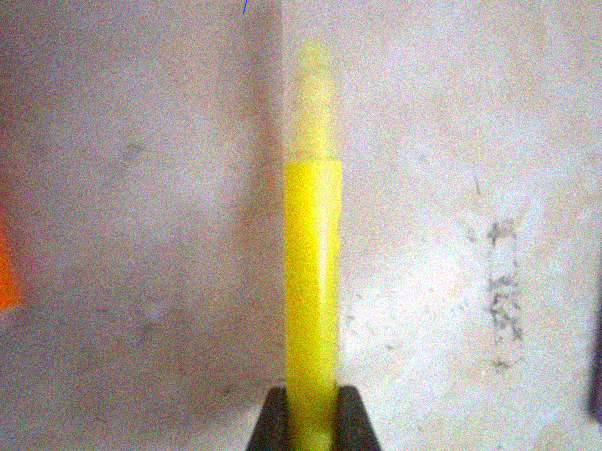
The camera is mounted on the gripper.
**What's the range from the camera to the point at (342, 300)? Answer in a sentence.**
Along the camera's viewing axis, the point at (342, 300) is 11.2 cm out.

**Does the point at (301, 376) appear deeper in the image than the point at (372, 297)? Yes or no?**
no

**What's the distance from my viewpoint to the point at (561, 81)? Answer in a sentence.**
The z-distance from the camera to the point at (561, 81) is 11.7 cm.

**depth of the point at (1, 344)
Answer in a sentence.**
The distance between the lens and the point at (1, 344) is 9.8 cm.

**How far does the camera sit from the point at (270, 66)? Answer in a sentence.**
From the lens, the point at (270, 66) is about 10.2 cm away.

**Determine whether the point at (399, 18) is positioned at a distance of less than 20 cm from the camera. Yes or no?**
yes

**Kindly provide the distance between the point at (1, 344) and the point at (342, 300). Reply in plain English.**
Straight-line distance, the point at (1, 344) to the point at (342, 300): 10.7 cm.

